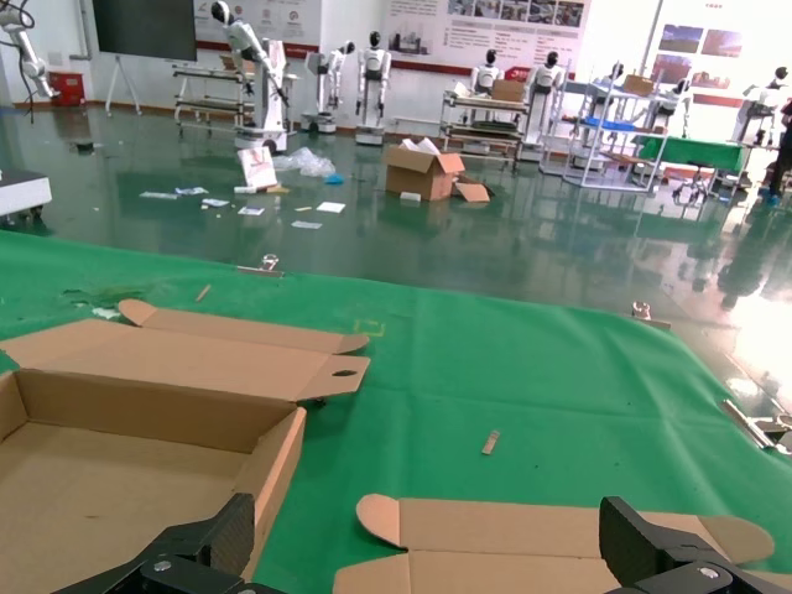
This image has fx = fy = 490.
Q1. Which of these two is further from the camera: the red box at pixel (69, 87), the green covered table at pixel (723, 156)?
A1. The red box

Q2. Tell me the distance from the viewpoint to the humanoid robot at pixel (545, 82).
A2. 502.9 centimetres

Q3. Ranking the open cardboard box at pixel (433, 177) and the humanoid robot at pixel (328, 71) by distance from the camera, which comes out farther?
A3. The humanoid robot

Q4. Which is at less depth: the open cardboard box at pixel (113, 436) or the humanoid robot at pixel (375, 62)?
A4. The open cardboard box

